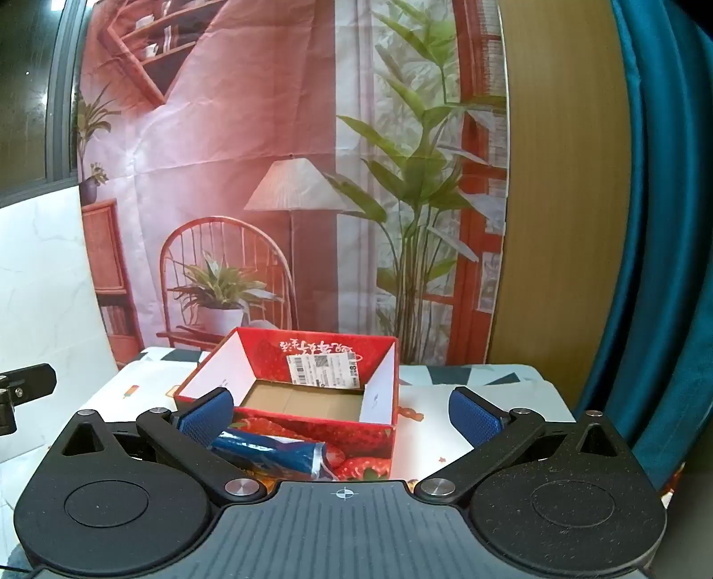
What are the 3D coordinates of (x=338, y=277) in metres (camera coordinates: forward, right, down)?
(0.800, -0.007, -0.080)

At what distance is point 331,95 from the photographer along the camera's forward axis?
0.627 meters

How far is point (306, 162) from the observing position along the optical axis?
695mm

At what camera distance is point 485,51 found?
524mm

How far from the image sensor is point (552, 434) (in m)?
0.073

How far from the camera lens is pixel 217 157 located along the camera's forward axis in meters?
0.713

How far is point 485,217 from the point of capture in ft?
2.246

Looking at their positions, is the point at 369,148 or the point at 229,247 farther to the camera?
the point at 229,247

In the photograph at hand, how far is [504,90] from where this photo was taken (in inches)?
21.93

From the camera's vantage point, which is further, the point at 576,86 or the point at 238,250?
the point at 238,250

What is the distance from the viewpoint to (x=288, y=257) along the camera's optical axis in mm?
795

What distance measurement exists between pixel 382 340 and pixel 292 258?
342mm

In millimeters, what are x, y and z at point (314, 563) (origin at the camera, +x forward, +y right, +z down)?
(39, -4, 38)

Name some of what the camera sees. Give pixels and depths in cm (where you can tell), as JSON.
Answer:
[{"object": "table", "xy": [445, 396]}, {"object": "white barcode label", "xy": [322, 369], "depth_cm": 61.1}, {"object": "red strawberry-printed box", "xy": [311, 427], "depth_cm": 38.5}, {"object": "blue foil packet", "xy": [276, 454], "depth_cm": 30.9}, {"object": "teal curtain", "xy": [659, 222]}]

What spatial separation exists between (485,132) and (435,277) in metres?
0.362

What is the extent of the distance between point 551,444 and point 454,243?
2.310 ft

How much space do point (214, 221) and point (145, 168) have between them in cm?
27.4

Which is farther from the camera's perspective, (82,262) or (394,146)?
(82,262)
